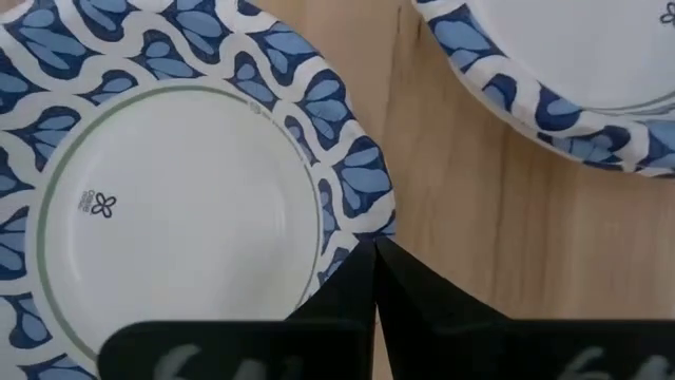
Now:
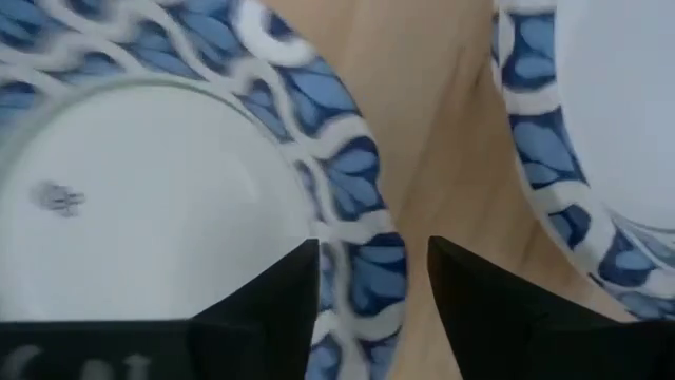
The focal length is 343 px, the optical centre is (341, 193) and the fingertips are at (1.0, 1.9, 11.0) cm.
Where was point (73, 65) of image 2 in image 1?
[98, 85]
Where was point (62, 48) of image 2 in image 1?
[89, 70]
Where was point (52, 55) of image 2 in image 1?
[81, 78]
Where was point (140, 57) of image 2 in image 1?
[150, 67]
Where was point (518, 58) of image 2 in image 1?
out of view
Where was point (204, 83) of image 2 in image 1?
[201, 79]
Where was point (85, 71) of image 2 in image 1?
[109, 90]
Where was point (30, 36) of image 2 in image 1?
[67, 65]
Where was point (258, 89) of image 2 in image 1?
[243, 63]
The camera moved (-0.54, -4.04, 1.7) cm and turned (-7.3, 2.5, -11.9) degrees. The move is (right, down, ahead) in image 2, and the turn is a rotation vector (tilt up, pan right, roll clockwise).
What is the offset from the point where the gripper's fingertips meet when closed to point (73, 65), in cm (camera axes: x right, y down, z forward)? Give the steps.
In image 1: (98, 85)
Lens distortion: small
Without the rotation = (98, 85) rotated by (7.3, -2.5, 11.9) degrees = (94, -25)
Parallax in y = -25 − 65 = -90 px
Pixels from centre = -25 − 193 = -218 px
Depth = (focal length × move down − pixels from centre × move ahead) / parallax = (343 × (-4.04) − (-218) × 1.7) / (-90) = (-1385.72 − (-370.6)) / (-90) = -1015.12 / (-90) = 11.3 cm
Right of the camera ≈ -9.0 cm
Down from the camera ≈ -4.3 cm
Offset = (right, down, depth) − fingertips = (-9.0, -4.3, 11.3) − (1.0, 1.9, 11.0) = (-10.0, -6.2, 0.3) cm
Is that point where the fingertips would close? no
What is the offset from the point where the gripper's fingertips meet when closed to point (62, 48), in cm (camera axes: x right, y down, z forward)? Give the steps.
In image 1: (89, 70)
Lens distortion: small
Without the rotation = (89, 70) rotated by (7.3, -2.5, 11.9) degrees = (86, -45)
Parallax in y = -45 − 48 = -93 px
Pixels from centre = -45 − 193 = -238 px
Depth = (focal length × move down − pixels from centre × move ahead) / parallax = (343 × (-4.04) − (-238) × 1.7) / (-93) = (-1385.72 − (-404.6)) / (-93) = -981.12 / (-93) = 10.5 cm
Right of the camera = (x − centre x) × depth / focal length = (62 − 341) × 10.5 / 343 = -8.5 cm
Down from the camera = (y − centre y) × depth / focal length = (48 − 193) × 10.5 / 343 = -4.4 cm
Offset = (right, down, depth) − fingertips = (-8.5, -4.4, 10.5) − (1.0, 1.9, 11.0) = (-9.5, -6.3, -0.5) cm
Is that point where the fingertips would close? no
